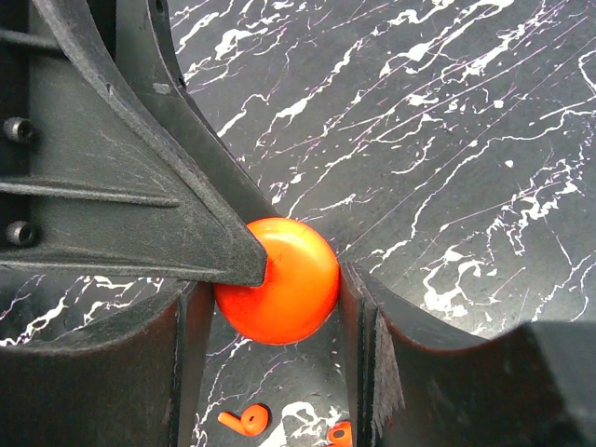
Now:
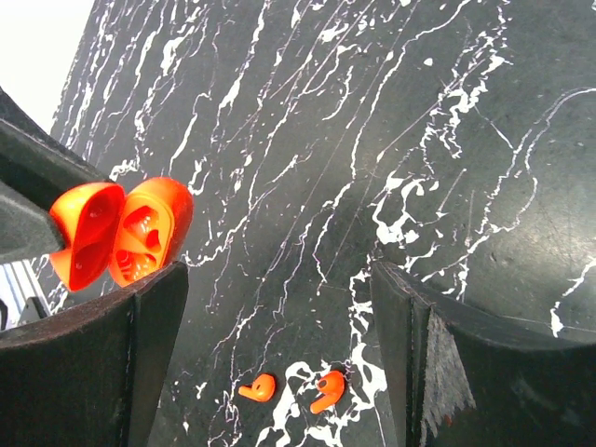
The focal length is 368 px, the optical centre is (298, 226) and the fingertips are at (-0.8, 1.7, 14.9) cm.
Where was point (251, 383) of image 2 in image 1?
[239, 411]
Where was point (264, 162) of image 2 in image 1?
[314, 187]
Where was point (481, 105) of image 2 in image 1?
[550, 218]
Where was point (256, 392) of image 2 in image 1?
[246, 424]
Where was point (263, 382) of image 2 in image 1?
[257, 414]
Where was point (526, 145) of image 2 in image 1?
[584, 267]
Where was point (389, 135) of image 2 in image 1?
[458, 212]
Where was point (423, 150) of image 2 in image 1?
[488, 237]
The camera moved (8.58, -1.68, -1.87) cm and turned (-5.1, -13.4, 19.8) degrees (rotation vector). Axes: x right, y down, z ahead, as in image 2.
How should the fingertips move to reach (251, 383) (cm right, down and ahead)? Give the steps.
Match in image 1: (239, 411)
Lens distortion: small
Corrected for the turn = (239, 411) rotated by (5.1, 13.4, -19.8) degrees = (383, 368)
Disparity in x = 383 - 251 = 132 px
Pixels from centre = 383 - 298 = 85 px
Depth = (focal length * move right - pixels from centre * move ahead) / disparity = (368 * 8.58 - 85 * (-1.87)) / 132 = (3157.44 - (-158.95)) / 132 = 3316.39 / 132 = 25.1 cm
Right of the camera = (x - centre x) * depth / focal length = (251 - 298) * 25.1 / 368 = -3.2 cm
Down from the camera = (y - centre y) * depth / focal length = (383 - 226) * 25.1 / 368 = 10.7 cm
From the fingertips = (right, down, depth) - fingertips = (-3.2, 10.7, 25.1) - (-0.8, 1.7, 14.9) = (-2.4, 9.0, 10.2) cm
Between the fingers? no
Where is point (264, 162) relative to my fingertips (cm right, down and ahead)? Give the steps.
Match in image 1: (314, 187)
Lens distortion: small
Corrected for the turn = (314, 187) rotated by (5.1, 13.4, -19.8) degrees = (381, 134)
Disparity in x = 381 - 264 = 117 px
Pixels from centre = 381 - 298 = 83 px
Depth = (focal length * move right - pixels from centre * move ahead) / disparity = (368 * 8.58 - 83 * (-1.87)) / 117 = (3157.44 - (-155.21)) / 117 = 3312.65 / 117 = 28.3 cm
Right of the camera = (x - centre x) * depth / focal length = (264 - 298) * 28.3 / 368 = -2.6 cm
Down from the camera = (y - centre y) * depth / focal length = (162 - 226) * 28.3 / 368 = -4.9 cm
From the fingertips = (right, down, depth) - fingertips = (-2.6, -4.9, 28.3) - (-0.8, 1.7, 14.9) = (-1.8, -6.6, 13.4) cm
Between the fingers? no
